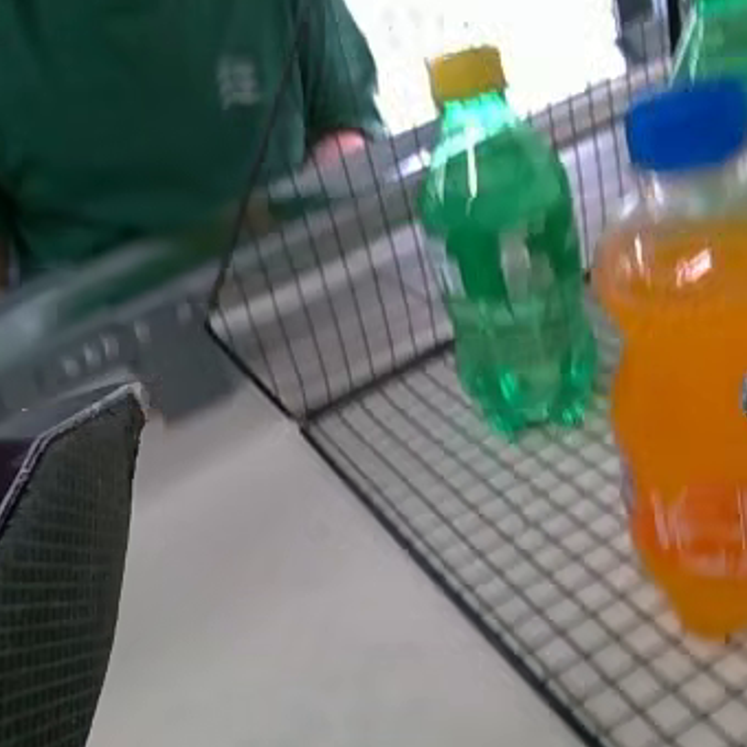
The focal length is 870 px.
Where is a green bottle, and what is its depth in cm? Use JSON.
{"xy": [497, 203], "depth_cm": 32.4}
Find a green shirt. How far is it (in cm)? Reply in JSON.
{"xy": [82, 119], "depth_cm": 83.2}
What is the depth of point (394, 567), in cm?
32.0
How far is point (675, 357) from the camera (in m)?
0.217
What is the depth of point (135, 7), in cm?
81.5
